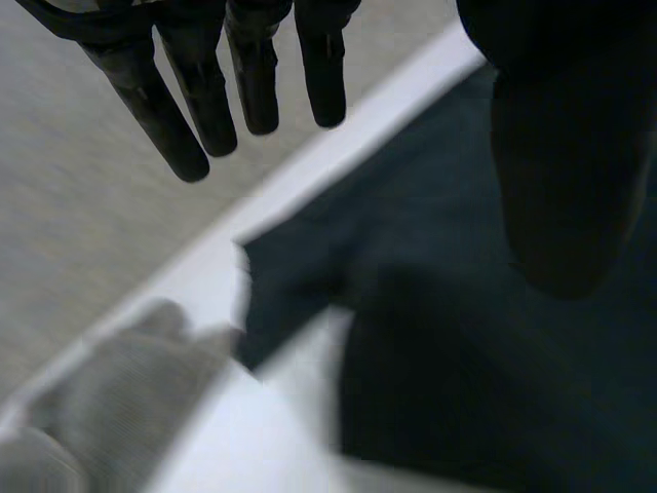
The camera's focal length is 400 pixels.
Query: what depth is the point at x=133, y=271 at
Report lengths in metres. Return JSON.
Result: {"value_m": 0.710}
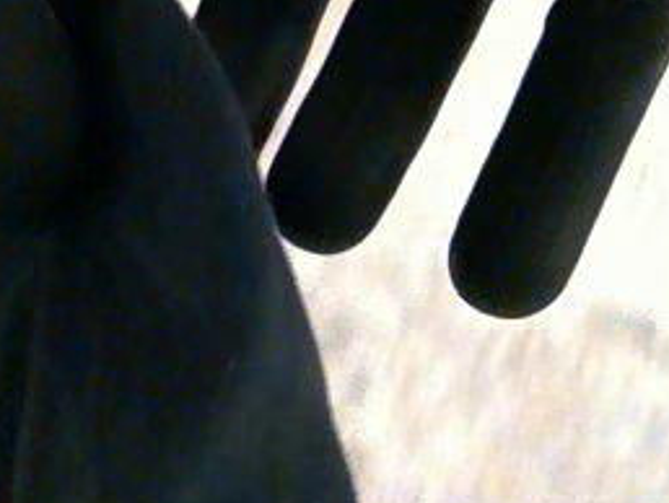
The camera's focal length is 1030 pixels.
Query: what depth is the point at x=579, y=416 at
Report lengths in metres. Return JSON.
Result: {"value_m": 0.642}
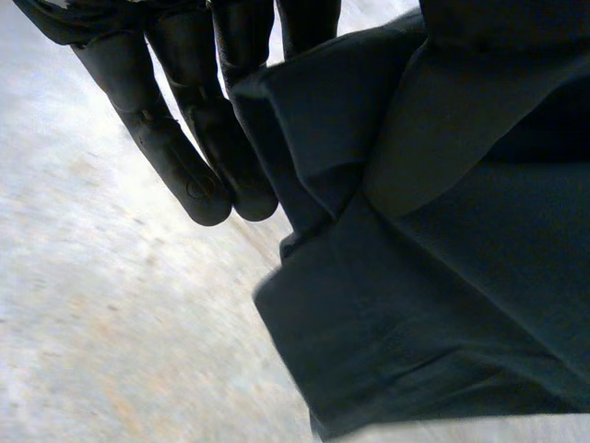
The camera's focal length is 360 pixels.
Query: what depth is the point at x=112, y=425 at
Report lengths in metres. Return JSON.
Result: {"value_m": 0.569}
